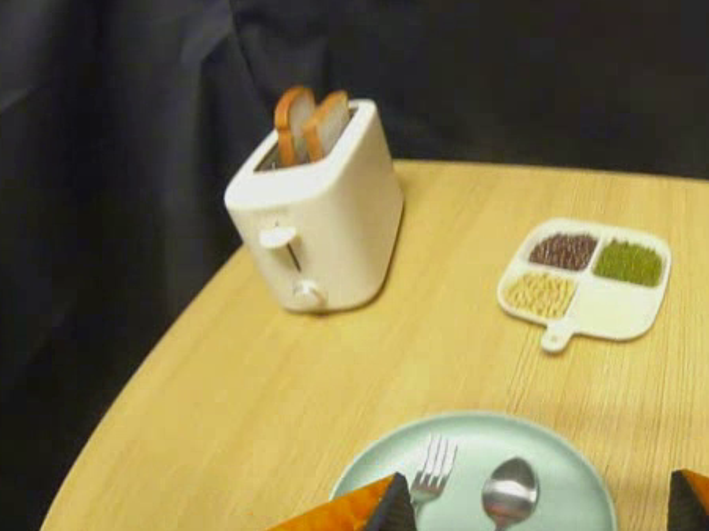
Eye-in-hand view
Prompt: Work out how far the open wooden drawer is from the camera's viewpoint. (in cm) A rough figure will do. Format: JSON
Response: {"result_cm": null}

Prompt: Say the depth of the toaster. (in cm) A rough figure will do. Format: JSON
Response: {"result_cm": 46}

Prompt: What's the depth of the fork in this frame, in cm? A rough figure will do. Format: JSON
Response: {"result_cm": 36}

